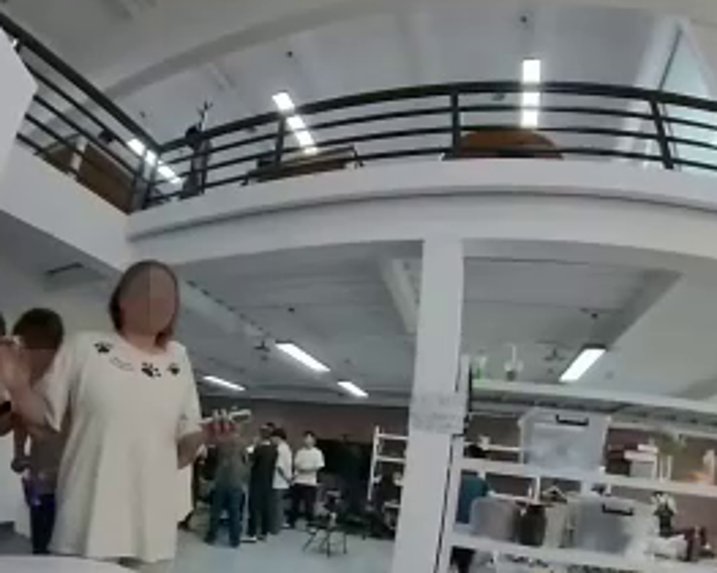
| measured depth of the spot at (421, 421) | 207 cm |
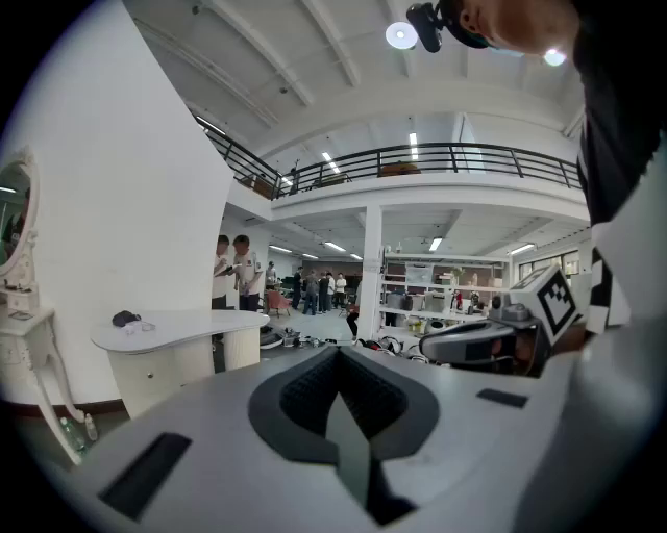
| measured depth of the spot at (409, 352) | 156 cm |
